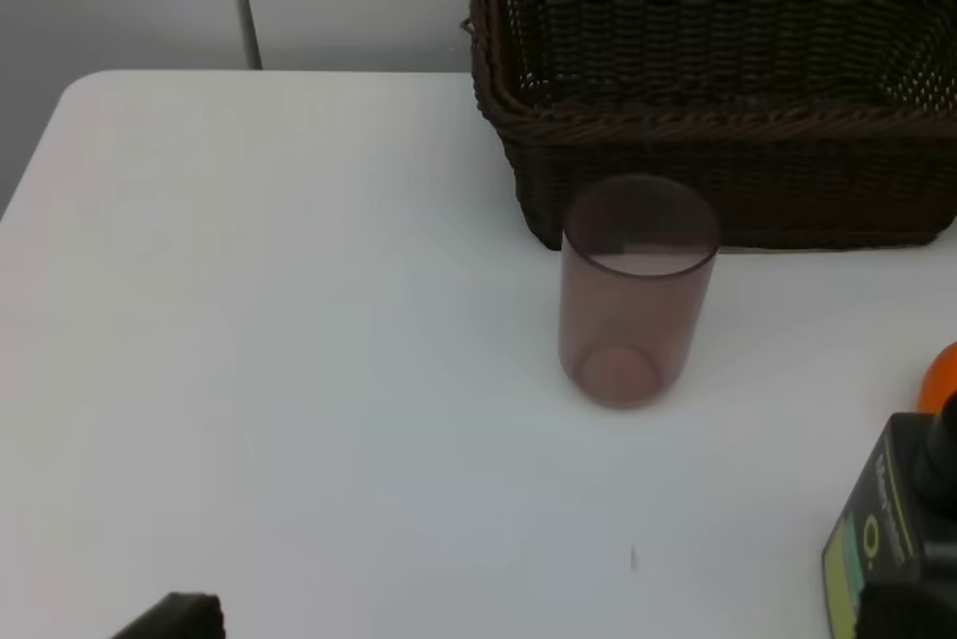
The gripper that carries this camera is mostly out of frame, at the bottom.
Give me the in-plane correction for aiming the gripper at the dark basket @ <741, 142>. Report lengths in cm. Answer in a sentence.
You point straight at the dark basket @ <741, 142> after moving 11.0cm right and 0.1cm up.
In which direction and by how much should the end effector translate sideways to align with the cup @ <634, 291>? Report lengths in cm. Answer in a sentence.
The side offset from the fingertips to the cup @ <634, 291> works out to 4.9cm right.
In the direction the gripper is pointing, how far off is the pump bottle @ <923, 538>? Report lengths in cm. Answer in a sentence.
The forward offset of the pump bottle @ <923, 538> from the gripper's fingertips along the gripper's pointing direction is 15.8cm.
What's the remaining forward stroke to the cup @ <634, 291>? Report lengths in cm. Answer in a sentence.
To be level with the cup @ <634, 291>, the gripper must still advance 27.9cm.
